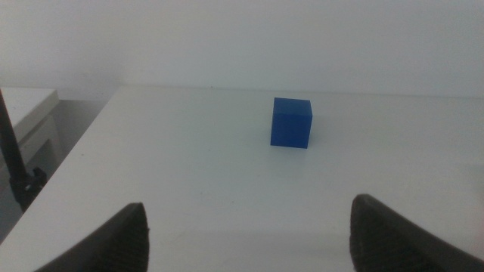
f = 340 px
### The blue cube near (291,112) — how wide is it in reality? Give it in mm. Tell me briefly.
A grasp on the blue cube near (291,112) requires a jaw opening of about 50 mm.

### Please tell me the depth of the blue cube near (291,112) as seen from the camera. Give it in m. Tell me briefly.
The blue cube near (291,112) lies at roughly 0.441 m from the camera.

